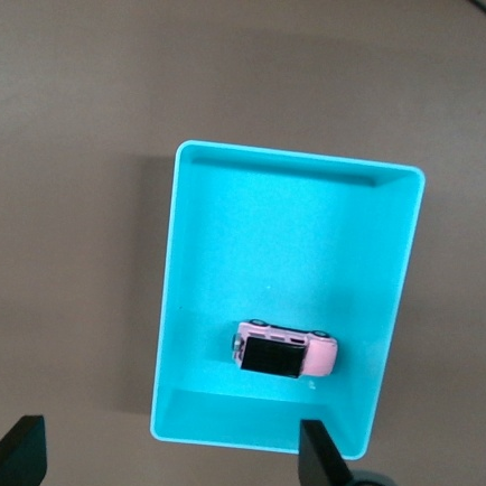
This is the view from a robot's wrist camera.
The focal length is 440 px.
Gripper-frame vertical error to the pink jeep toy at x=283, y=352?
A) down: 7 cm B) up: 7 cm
A

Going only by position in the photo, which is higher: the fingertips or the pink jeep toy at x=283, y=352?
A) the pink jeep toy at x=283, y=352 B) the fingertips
A

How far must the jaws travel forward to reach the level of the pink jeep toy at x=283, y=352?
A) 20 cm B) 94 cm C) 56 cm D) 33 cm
D

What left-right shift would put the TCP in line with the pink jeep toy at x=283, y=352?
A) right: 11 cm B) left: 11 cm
A

